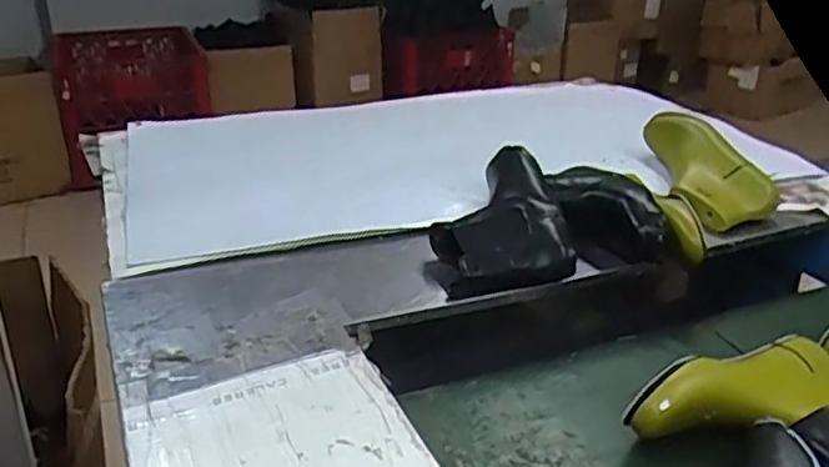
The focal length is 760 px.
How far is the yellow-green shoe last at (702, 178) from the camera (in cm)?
114.4
